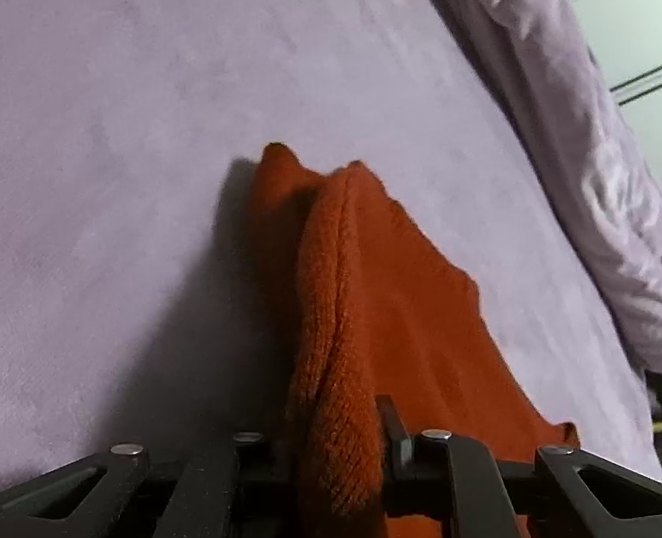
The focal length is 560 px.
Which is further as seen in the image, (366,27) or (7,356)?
(366,27)

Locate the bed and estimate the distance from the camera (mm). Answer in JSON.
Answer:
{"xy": [1, 83], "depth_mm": 141}

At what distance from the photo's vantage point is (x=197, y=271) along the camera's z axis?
18.3 centimetres

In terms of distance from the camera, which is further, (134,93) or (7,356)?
(134,93)

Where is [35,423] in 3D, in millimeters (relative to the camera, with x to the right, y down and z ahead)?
(-72, 37, 118)

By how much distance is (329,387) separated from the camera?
12.6 centimetres

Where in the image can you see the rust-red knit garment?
(380, 321)

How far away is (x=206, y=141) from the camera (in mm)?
212

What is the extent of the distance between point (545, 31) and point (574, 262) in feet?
1.071

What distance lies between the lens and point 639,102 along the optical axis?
182.8 centimetres

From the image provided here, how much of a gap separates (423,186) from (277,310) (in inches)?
8.28

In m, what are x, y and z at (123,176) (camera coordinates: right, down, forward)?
(-0.068, -0.030, 0.171)

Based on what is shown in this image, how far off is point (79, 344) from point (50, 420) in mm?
23

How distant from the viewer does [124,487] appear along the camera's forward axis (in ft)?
0.265

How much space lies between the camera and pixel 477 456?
96 millimetres

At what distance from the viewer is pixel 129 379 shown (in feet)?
0.479

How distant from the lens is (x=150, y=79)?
197 mm

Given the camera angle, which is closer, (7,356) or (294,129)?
(7,356)

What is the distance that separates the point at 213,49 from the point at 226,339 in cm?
13.7
